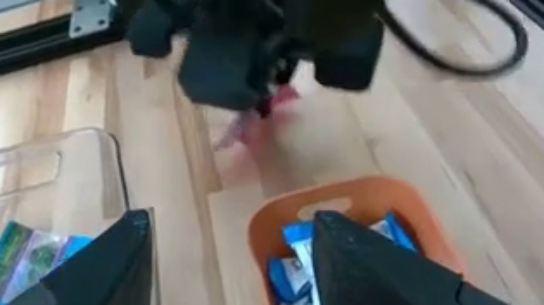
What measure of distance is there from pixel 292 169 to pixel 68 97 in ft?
0.899

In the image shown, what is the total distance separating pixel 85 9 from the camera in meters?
0.668

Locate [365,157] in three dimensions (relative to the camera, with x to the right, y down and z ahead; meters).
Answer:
(0.069, 0.004, 0.446)

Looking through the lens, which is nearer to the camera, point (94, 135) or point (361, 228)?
point (361, 228)

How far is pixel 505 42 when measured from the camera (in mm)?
523

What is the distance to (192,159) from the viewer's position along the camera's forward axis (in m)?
0.474

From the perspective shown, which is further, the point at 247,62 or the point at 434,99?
the point at 434,99

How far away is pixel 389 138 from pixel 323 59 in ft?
0.359

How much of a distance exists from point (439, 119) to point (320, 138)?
0.304 feet

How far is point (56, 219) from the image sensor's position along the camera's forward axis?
44.5cm

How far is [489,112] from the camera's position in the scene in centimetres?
46.1

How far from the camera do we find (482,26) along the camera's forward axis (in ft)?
1.781

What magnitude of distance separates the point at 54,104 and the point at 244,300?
1.067 feet

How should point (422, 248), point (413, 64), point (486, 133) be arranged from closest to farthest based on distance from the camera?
point (422, 248), point (486, 133), point (413, 64)

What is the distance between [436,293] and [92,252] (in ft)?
0.158

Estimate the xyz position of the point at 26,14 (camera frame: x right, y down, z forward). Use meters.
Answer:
(-0.333, -0.188, 0.714)

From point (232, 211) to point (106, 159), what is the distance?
0.141 metres

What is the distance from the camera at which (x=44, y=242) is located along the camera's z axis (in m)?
0.387

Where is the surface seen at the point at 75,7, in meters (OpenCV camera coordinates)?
(-0.249, -0.184, 0.674)

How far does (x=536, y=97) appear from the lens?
465 mm

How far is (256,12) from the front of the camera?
0.355 meters

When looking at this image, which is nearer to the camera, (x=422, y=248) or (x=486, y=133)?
(x=422, y=248)

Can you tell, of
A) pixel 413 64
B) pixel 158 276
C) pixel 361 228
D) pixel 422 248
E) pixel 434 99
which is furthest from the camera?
pixel 413 64
